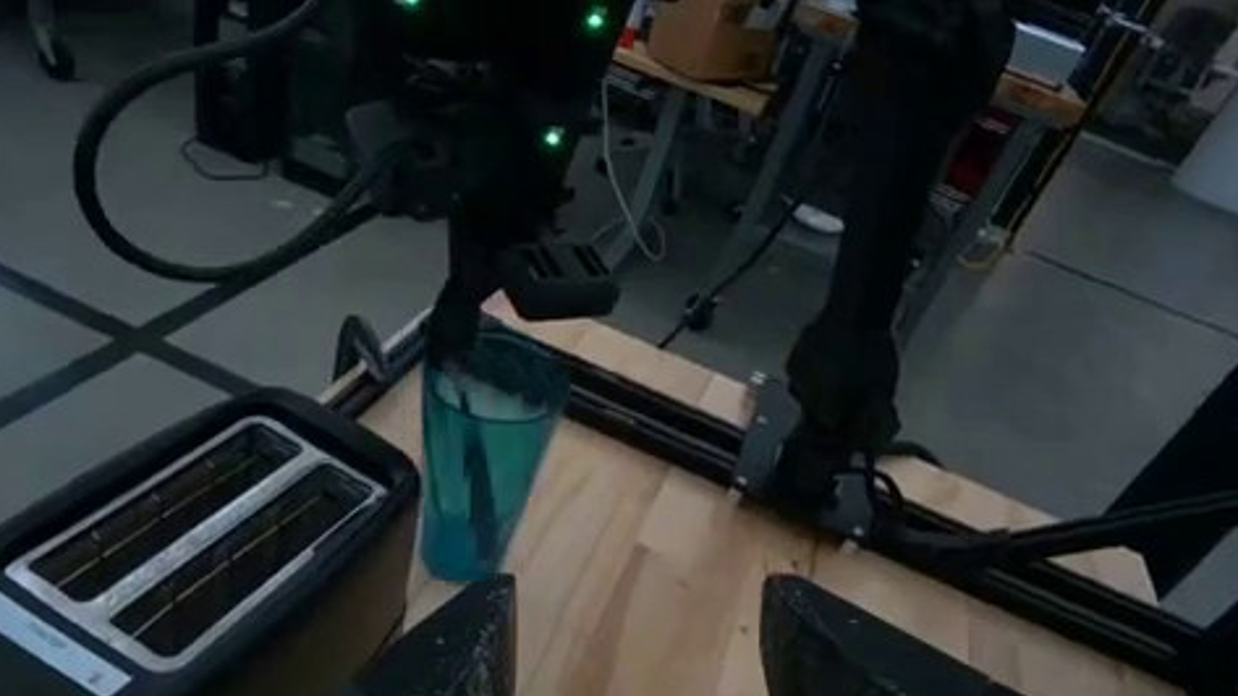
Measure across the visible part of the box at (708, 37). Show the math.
Actual span ~ 35.3 cm
Edges: (650, 37), (773, 37)
Apparent span = 773 - 650 = 123 px
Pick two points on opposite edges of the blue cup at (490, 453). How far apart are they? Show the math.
Actual span ~ 7.1 cm
Edges: (425, 453), (543, 453)
Apparent span = 543 - 425 = 118 px
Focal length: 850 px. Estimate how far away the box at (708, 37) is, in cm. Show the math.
Depth = focal length * actual span / apparent span = 850 * 35.3 / 123 = 243.9 cm
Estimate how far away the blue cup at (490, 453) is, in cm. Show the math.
Depth = focal length * actual span / apparent span = 850 * 7.1 / 118 = 51.1 cm
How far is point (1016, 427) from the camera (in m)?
2.82
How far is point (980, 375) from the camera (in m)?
3.05
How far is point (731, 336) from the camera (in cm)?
286.2
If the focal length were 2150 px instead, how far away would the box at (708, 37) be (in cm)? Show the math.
Depth = focal length * actual span / apparent span = 2150 * 35.3 / 123 = 617.0 cm
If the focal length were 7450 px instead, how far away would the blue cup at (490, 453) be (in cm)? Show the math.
Depth = focal length * actual span / apparent span = 7450 * 7.1 / 118 = 448.3 cm
